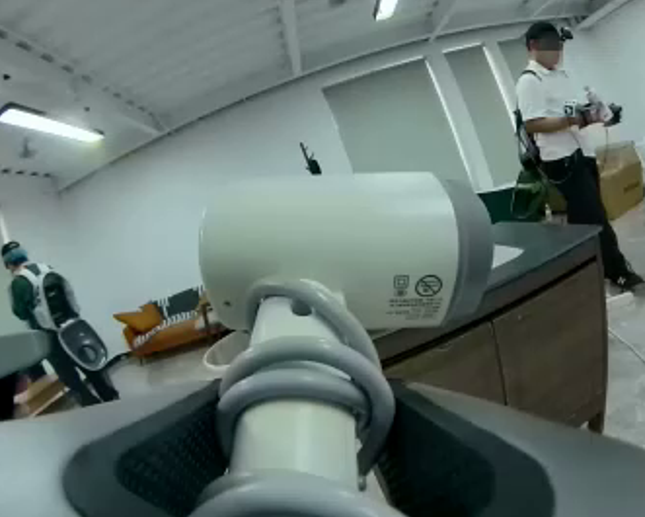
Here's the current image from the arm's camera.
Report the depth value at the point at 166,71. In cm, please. About 232.3 centimeters.
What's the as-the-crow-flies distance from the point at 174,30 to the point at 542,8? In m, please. About 4.747 meters.
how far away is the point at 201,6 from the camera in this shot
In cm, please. About 170.8 centimeters.
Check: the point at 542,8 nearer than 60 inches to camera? No.
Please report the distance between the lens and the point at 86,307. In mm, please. About 3484 millimeters.
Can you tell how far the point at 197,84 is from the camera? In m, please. About 2.818 meters.
